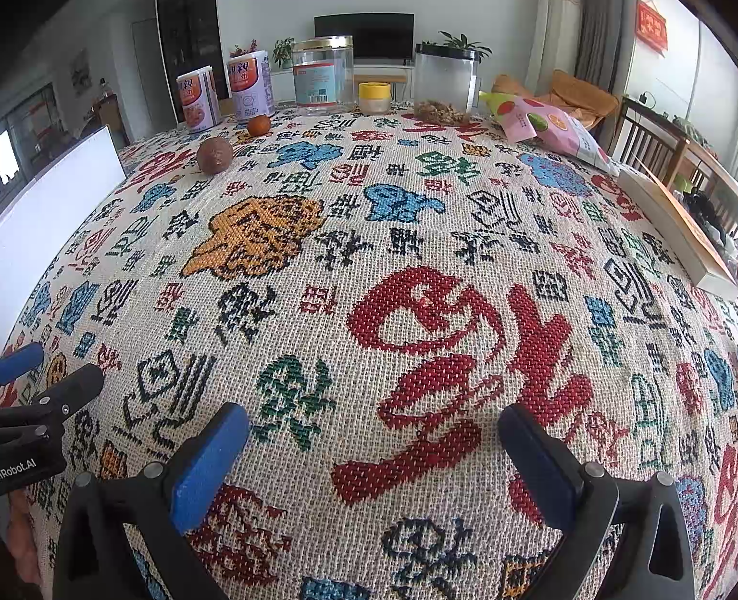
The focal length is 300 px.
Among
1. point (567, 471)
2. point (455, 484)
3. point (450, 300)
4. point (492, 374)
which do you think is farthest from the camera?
point (450, 300)

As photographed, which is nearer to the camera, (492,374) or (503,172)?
(492,374)

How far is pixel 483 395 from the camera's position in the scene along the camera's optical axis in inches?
4.32

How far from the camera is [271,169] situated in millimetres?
244

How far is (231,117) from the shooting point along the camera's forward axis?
1.395 ft

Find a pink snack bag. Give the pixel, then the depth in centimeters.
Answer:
(551, 125), 27.5 centimeters

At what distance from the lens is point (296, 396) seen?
0.364 feet

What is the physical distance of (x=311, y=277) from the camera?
153 mm

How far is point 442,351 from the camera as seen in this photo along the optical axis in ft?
0.404

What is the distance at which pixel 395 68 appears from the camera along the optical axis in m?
1.920

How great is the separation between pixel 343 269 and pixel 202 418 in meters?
0.101

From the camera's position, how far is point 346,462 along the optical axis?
0.094m

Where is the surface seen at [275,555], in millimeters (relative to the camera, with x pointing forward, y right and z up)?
(70, -33, -87)

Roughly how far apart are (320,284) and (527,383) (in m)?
0.109

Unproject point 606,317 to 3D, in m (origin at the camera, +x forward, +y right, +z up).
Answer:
(0.134, 0.141, -0.007)

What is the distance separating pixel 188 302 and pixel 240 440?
0.089 m

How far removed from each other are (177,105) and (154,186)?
11.179 ft

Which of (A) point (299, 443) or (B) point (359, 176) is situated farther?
(B) point (359, 176)
